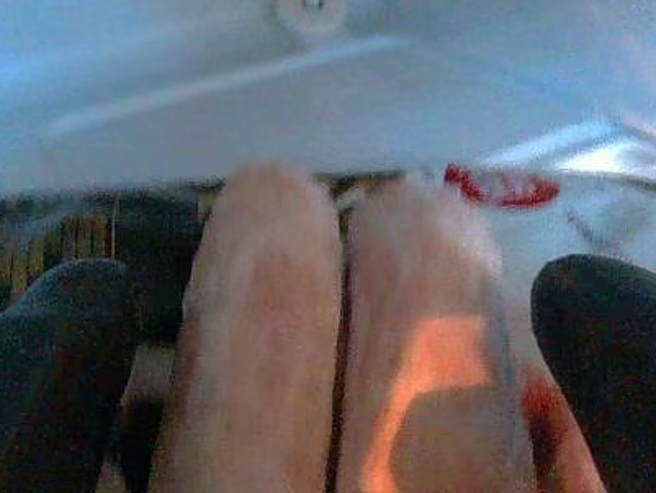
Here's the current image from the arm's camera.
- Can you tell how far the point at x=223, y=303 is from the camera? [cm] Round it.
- The point at x=223, y=303 sits about 9 centimeters away.
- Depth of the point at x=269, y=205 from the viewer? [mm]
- Its depth is about 103 millimeters.
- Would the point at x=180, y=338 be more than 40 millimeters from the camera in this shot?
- yep
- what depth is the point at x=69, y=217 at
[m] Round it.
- 0.12 meters, roughly.
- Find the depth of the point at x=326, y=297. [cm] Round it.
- Approximately 10 centimeters.
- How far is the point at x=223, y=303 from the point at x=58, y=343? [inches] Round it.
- approx 1 inch
